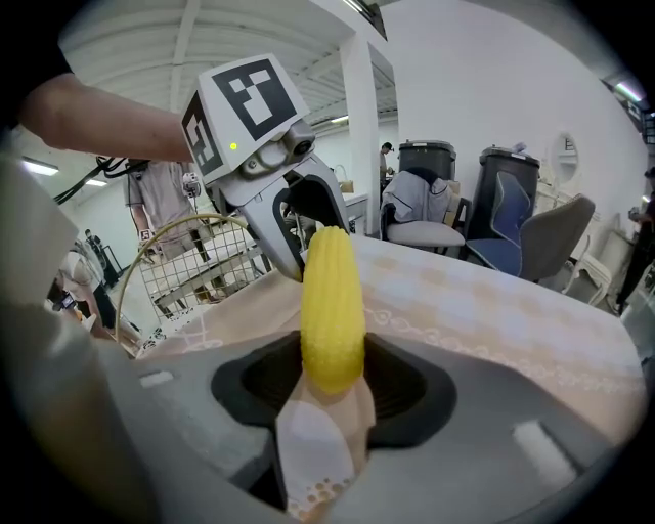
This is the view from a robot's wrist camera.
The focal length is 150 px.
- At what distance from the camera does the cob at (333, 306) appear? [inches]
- Maybe 3.9 inches.
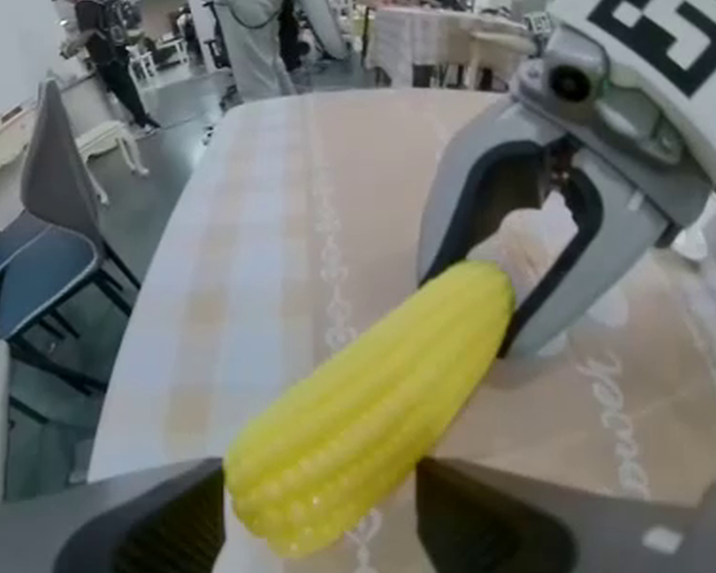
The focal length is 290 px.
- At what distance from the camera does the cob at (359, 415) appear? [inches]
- Maybe 3.4 inches.
